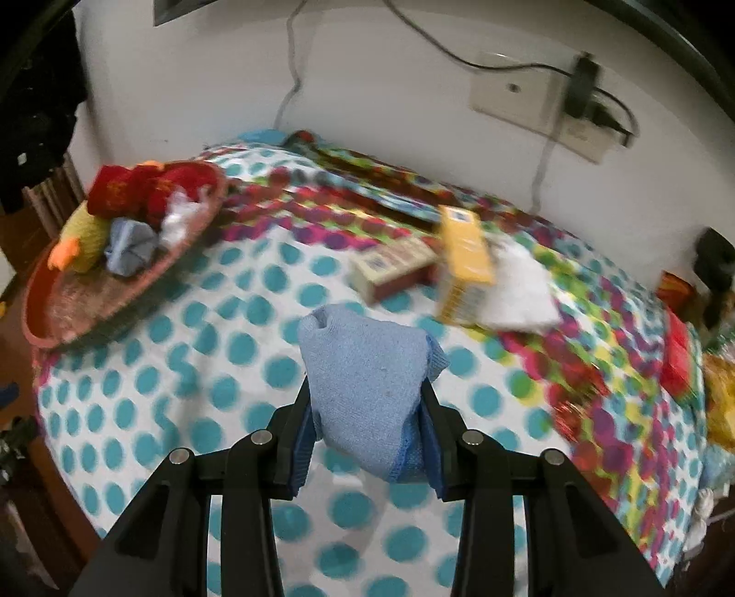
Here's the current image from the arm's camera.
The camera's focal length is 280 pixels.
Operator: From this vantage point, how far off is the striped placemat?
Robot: I can't answer that: there isn't a striped placemat in the photo.
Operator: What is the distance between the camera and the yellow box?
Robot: 183 mm
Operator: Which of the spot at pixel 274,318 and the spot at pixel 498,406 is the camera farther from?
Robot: the spot at pixel 274,318
